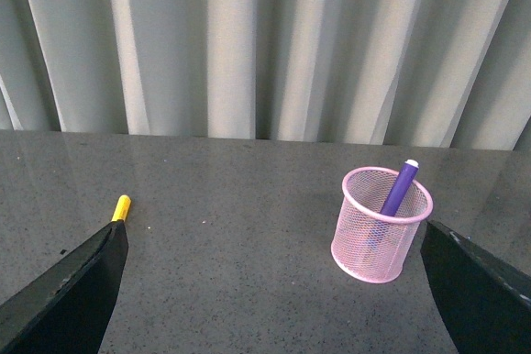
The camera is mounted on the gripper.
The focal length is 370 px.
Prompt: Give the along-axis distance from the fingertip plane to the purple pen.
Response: 24.2 cm along the approach axis.

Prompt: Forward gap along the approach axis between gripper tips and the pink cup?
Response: I'd say 19.8 cm.

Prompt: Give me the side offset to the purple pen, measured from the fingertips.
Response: That's 16.5 cm to the right.

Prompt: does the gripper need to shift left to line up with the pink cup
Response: no

